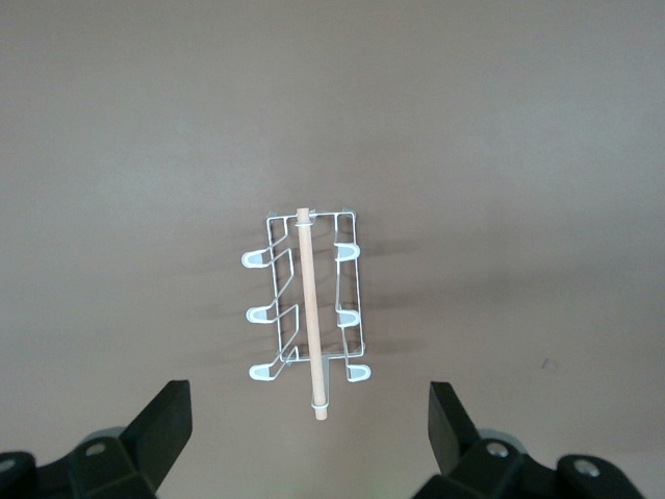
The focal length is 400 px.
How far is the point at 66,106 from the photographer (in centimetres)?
59.7

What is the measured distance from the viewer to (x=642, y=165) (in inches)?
24.10

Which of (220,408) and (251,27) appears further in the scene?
(220,408)

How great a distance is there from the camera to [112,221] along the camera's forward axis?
618 millimetres

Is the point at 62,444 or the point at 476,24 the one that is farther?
the point at 62,444

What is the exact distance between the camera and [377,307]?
25.08 inches

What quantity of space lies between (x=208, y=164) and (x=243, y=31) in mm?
197

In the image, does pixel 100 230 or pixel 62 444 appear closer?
pixel 100 230

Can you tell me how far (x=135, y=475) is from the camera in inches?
3.46

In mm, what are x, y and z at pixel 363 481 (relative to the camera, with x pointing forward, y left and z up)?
(674, -53, -393)

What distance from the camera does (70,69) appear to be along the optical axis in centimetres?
59.0

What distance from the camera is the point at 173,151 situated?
0.61m

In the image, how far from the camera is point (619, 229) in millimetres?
624

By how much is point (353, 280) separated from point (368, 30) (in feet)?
1.21

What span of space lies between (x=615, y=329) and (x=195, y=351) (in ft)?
2.23

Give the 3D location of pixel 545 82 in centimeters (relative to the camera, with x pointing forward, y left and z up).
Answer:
(59.6, -31.8, 24.8)

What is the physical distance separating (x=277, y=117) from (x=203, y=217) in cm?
18.8

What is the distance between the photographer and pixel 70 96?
0.59 metres

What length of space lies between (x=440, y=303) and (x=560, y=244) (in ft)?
0.69

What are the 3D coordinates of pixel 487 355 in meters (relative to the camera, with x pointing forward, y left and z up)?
(0.648, -0.251, -0.172)

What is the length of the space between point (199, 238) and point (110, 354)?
241 mm
